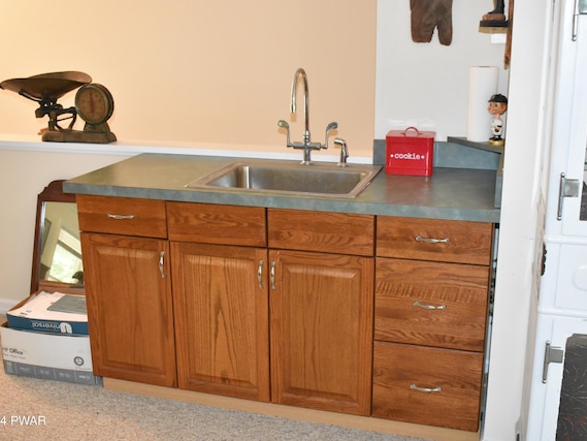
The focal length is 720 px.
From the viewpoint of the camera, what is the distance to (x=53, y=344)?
2.86 meters

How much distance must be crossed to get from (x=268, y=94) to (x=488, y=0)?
2043 mm

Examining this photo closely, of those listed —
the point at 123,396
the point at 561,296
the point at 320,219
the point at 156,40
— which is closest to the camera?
the point at 561,296

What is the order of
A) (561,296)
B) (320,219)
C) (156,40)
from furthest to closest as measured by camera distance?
(156,40), (320,219), (561,296)

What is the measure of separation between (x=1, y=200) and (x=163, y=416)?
1.41 metres

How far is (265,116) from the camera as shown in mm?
4474

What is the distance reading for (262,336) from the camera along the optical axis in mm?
2546

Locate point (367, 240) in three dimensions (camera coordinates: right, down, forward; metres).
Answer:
(0.24, 0.06, 2.34)

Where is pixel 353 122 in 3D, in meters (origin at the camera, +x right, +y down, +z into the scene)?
(0.36, -0.59, 4.32)

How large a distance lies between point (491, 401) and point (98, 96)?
200 centimetres

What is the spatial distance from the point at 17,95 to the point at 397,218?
360cm

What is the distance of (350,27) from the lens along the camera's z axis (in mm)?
4169

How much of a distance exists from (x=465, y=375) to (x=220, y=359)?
2.87 ft

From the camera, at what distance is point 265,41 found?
4357mm

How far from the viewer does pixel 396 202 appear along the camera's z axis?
228 centimetres

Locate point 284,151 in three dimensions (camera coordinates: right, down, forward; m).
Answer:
(-0.04, -0.29, 3.00)

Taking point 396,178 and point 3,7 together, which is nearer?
point 396,178

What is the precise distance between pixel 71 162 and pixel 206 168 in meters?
0.78

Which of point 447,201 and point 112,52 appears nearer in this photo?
point 447,201

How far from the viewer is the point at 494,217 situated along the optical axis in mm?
2198

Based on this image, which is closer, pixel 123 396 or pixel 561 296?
pixel 561 296

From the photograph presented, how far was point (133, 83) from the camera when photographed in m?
4.71

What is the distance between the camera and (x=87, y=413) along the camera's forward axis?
8.85 feet
